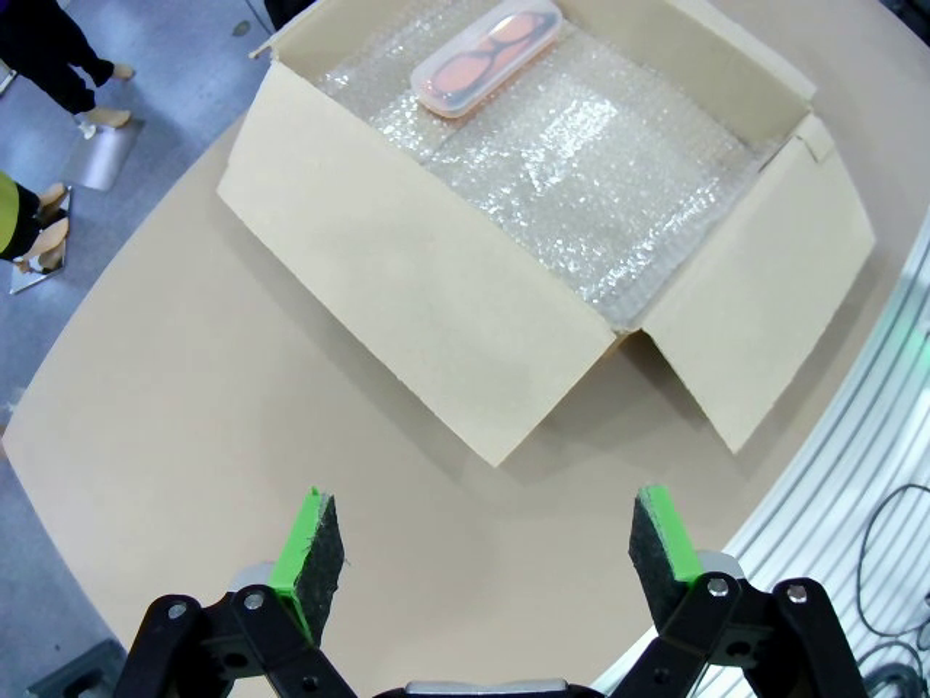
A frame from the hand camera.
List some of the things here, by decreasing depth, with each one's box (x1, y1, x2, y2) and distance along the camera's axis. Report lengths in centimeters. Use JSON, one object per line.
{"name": "bubble wrap", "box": [320, 0, 775, 332], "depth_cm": 42.0}
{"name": "orange glasses", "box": [411, 0, 562, 118], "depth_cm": 41.9}
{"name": "cardboard box", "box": [219, 0, 873, 465], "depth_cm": 33.1}

